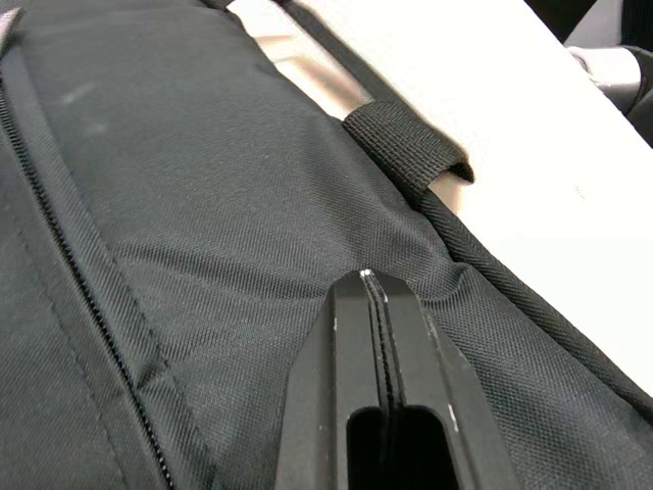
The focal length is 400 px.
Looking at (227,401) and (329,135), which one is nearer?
(227,401)

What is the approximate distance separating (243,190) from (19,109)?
8.0 cm

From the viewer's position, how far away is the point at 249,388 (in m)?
0.082

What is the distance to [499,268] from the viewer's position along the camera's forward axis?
0.104 m

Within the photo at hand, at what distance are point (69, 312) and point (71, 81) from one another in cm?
9.4

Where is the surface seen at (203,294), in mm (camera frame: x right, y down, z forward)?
(-30, 12, 97)

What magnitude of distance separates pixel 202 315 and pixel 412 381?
5.2cm

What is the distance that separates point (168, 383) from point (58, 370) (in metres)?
0.025

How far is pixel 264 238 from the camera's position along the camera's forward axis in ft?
0.356

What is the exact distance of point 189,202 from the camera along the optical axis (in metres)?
0.111

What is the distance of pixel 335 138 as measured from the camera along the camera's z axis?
0.417ft

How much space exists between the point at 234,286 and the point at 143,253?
2.4 centimetres

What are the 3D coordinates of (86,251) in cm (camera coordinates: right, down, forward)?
(-5.9, 0.2, 9.8)

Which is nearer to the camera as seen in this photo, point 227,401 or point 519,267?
point 227,401

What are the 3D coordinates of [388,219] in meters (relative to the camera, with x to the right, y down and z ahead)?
(0.017, -0.007, 0.110)

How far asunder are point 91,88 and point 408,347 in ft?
0.453

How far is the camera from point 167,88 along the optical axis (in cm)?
13.7

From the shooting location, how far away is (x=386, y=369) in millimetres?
67

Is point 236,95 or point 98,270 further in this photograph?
point 236,95

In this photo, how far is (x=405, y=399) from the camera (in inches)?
2.39

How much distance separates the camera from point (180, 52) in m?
0.151
